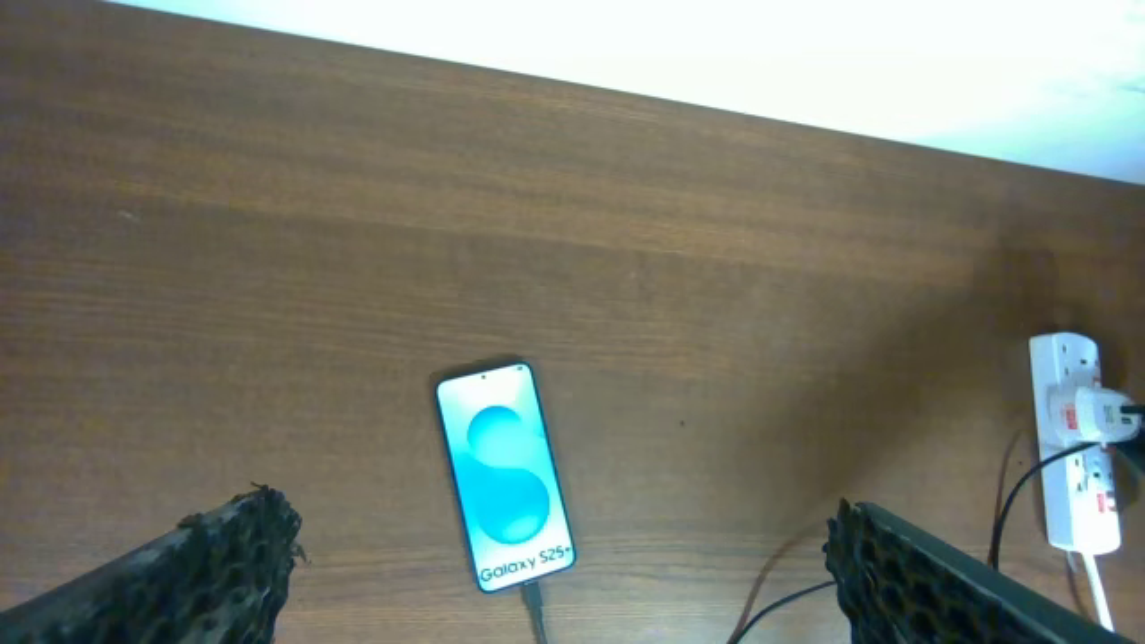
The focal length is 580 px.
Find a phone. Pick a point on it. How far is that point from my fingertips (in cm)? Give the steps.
Where the fingertips would meet: at (568, 529), depth ~ 9.5 cm
Phone: at (514, 517), depth ~ 43.1 cm
Forward = object depth - fingertip depth = 43.1 - 9.5 = 33.6 cm
Right of the fingertips ~ -4.4 cm
Down from the fingertips ~ 11.1 cm
Total distance = sqrt(forward**2 + right**2 + down**2) = sqrt(33.6**2 + (-4.4)**2 + 11.1**2) = 35.7 cm
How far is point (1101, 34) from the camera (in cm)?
44.3
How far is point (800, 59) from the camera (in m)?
0.478
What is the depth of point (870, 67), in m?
0.487
